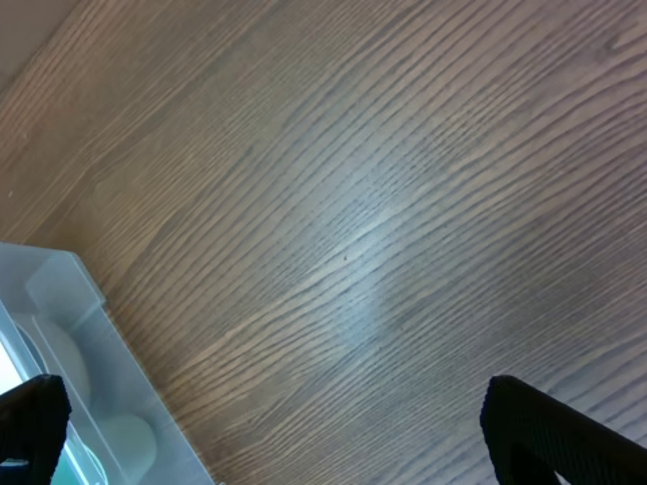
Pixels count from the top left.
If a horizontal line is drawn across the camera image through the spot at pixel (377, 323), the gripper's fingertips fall below it.
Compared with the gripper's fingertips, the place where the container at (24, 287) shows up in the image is higher.
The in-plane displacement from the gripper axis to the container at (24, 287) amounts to 21.2 cm to the left and 12.2 cm down.
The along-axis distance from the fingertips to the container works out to 25.1 cm.
